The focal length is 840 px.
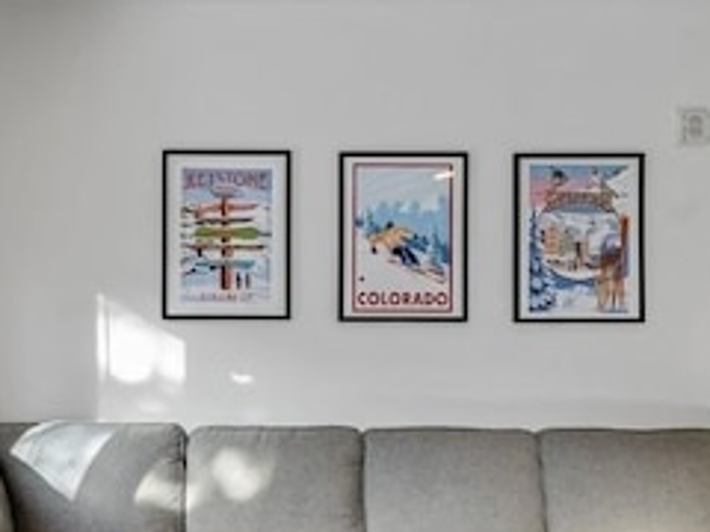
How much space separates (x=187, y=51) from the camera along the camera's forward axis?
326 centimetres

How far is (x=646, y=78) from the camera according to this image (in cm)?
347

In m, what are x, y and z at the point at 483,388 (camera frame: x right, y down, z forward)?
(0.48, 0.48, 3.28)

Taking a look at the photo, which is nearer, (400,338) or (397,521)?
(397,521)

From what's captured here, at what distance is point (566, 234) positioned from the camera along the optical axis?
3357 millimetres

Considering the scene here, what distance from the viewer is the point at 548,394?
3.30 m

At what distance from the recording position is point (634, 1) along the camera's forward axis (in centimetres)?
345

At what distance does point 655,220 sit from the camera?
3408mm

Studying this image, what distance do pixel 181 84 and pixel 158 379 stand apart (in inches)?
44.3

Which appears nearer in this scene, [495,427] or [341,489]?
[341,489]

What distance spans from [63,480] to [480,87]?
2112mm

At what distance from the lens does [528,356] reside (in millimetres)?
3311

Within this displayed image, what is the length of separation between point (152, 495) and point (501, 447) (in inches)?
46.6

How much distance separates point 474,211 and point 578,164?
428mm

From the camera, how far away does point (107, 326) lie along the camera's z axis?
10.2 feet

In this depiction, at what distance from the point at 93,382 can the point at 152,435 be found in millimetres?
487

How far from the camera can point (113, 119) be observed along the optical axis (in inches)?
126

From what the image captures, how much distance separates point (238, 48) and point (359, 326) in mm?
1151

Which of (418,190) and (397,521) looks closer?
(397,521)

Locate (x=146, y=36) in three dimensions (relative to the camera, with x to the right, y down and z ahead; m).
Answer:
(-0.80, -0.85, 3.25)

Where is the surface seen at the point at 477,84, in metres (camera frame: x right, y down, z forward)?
(0.44, -0.67, 3.39)
